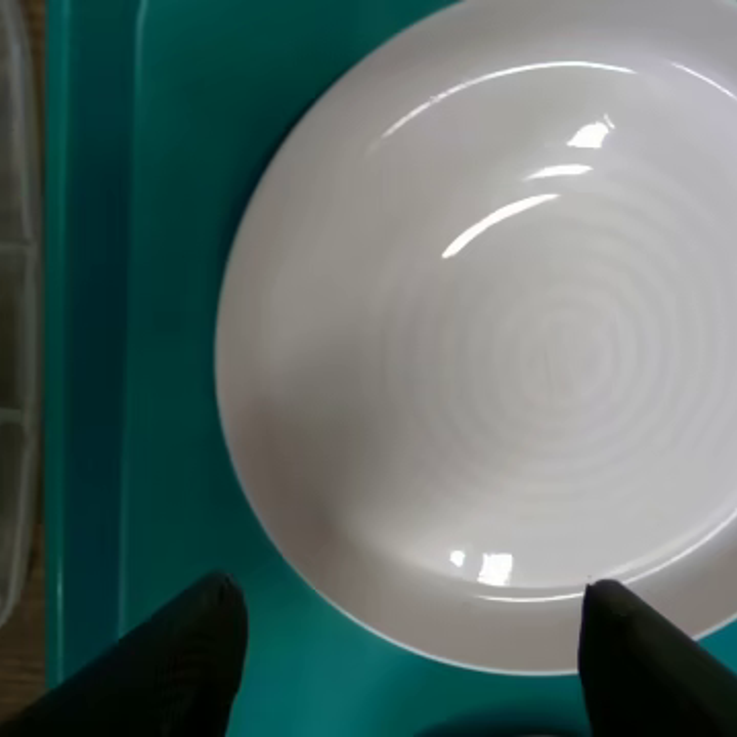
From where the fingers are now, what move reaches the teal tray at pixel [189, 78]? Give all three directions. Measure in centimeters. 5.5 cm left / 6.5 cm up / 10.8 cm forward
The round pale plate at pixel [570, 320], left or right of the fingertips, and how much in centimeters? 4.4 cm right
Along the gripper's forward direction, how far do the fingertips have left to the round pale plate in centimeters? 10.1 cm
